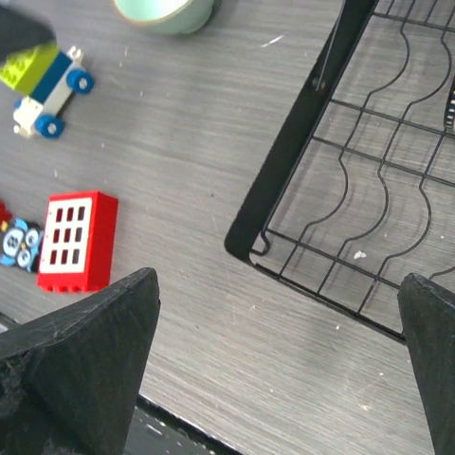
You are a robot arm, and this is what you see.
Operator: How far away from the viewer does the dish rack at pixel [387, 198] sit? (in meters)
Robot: Somewhere near 0.346 meters.
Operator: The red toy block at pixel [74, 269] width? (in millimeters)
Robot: Just about 70 millimeters.
